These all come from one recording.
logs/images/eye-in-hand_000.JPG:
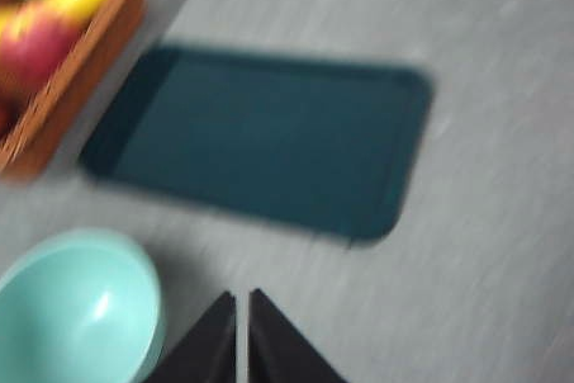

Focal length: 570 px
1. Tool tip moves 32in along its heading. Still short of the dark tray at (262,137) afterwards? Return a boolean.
false
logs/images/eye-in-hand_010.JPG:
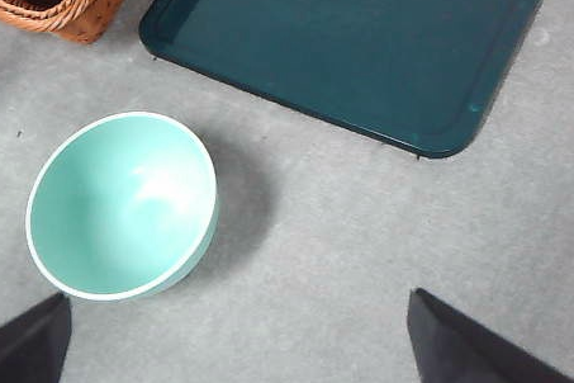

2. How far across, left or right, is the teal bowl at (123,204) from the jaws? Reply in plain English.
Roughly 3.2in to the left for the teal bowl at (123,204).
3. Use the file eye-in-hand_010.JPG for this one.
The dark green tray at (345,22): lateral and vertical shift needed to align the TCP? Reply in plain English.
Slide 3.0in to the right and 0.9in up.
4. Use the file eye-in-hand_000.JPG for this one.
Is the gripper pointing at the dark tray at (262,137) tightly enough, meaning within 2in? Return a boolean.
false
